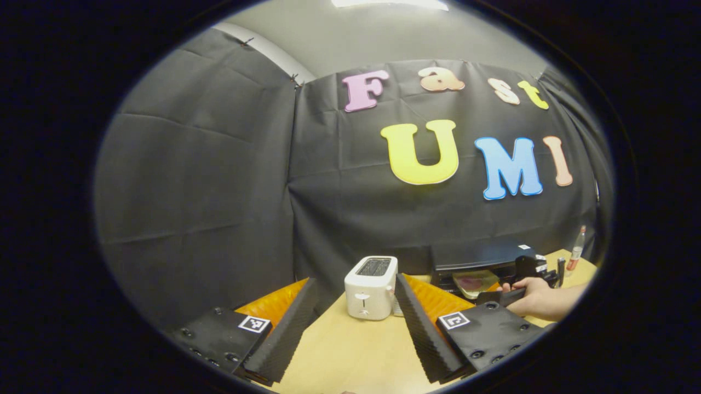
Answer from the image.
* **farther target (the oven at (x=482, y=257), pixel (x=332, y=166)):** pixel (x=332, y=166)
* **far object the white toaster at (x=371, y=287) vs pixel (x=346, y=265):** pixel (x=346, y=265)
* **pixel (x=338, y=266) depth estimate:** 823 mm
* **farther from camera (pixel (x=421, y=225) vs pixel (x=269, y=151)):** pixel (x=269, y=151)
